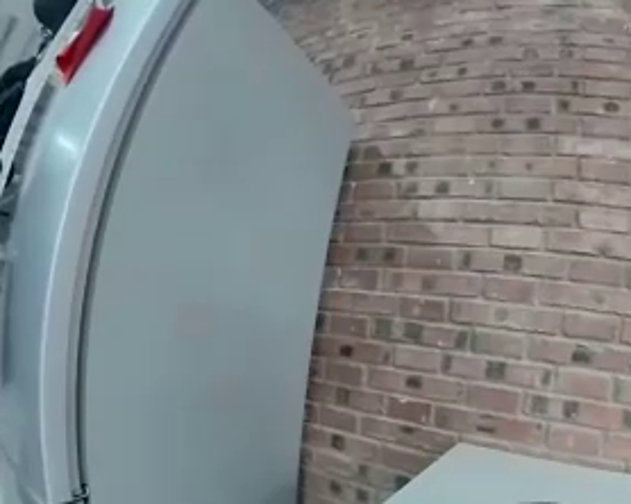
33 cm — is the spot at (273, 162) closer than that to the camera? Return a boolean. False
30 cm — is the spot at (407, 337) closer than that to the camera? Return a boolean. False
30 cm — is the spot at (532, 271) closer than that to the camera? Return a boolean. False
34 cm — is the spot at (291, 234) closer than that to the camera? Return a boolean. False
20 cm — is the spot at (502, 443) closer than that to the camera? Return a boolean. False
